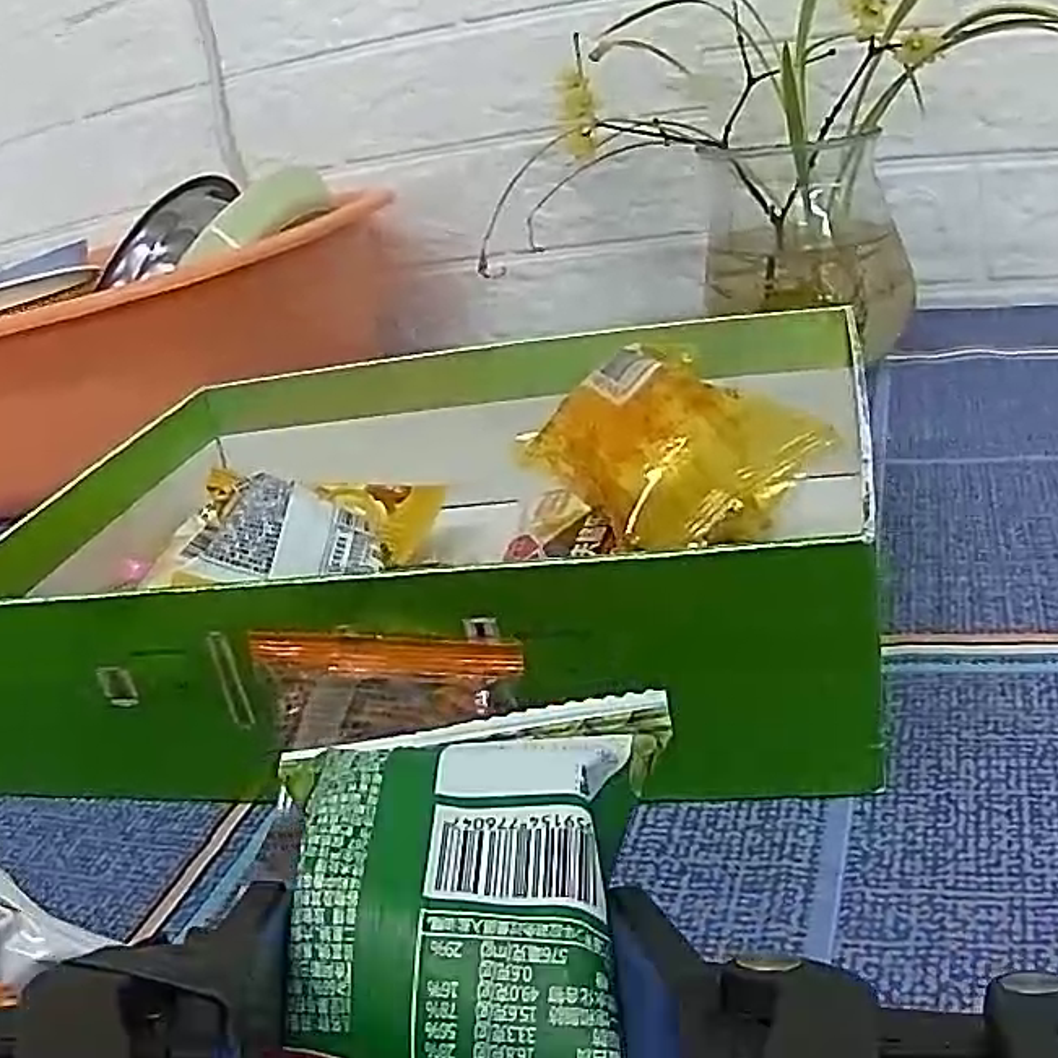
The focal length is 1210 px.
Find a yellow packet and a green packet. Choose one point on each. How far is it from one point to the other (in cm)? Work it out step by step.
Yellow packet: pixel (685, 465), depth ~ 32.7 cm
Green packet: pixel (449, 993), depth ~ 11.7 cm
Offset across the image ~ 10.1 cm
Depth offset = 32.7 - 11.7 = 21.0 cm
Total distance = sqrt(offset across the image**2 + depth offset**2) = sqrt(10.1**2 + 21.0**2) = 23.3 cm
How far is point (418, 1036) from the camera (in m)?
0.12
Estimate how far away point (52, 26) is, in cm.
76.3
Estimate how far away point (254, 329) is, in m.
0.58
